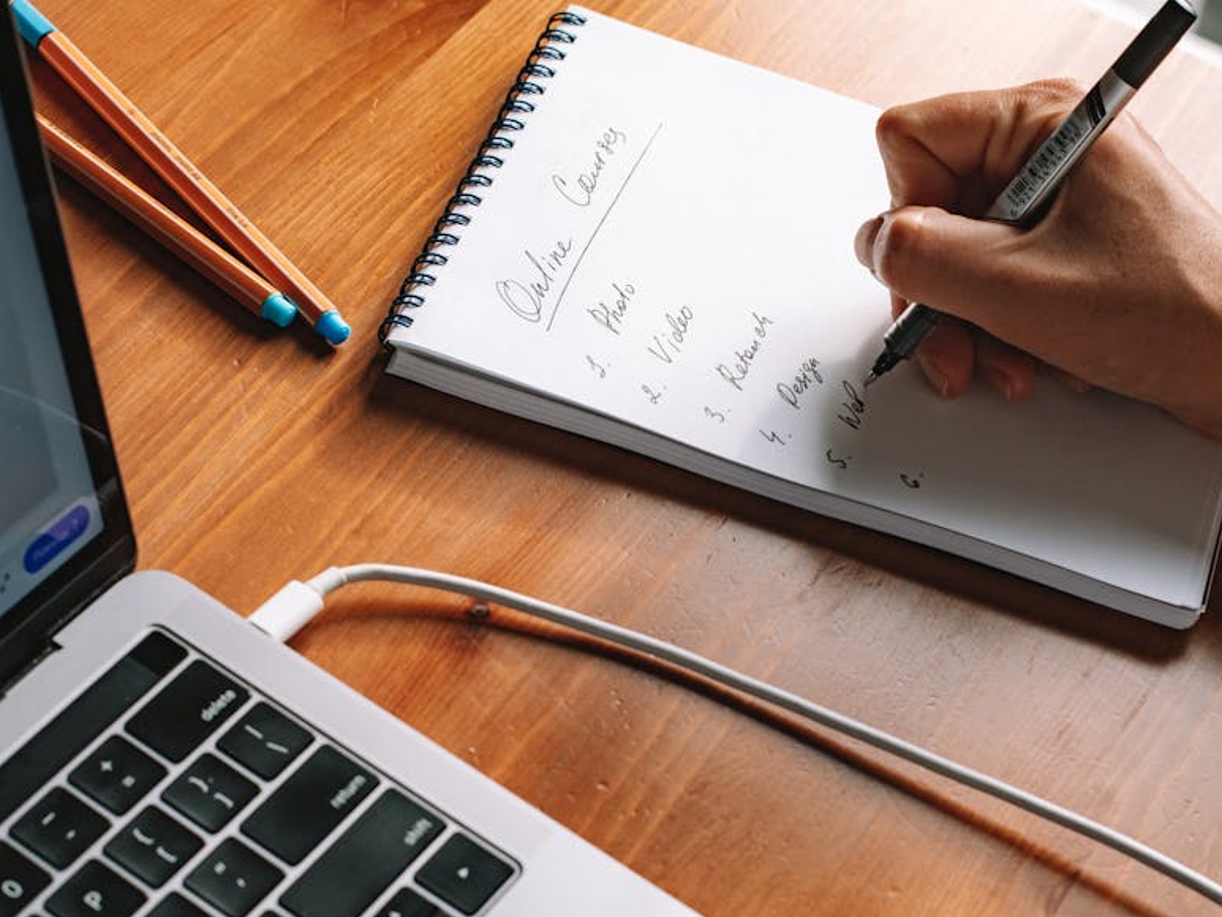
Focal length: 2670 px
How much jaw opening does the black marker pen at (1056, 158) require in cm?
0.9
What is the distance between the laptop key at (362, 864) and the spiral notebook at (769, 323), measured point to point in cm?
19.6
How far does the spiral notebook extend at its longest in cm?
21.8
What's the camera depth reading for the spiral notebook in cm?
70.1
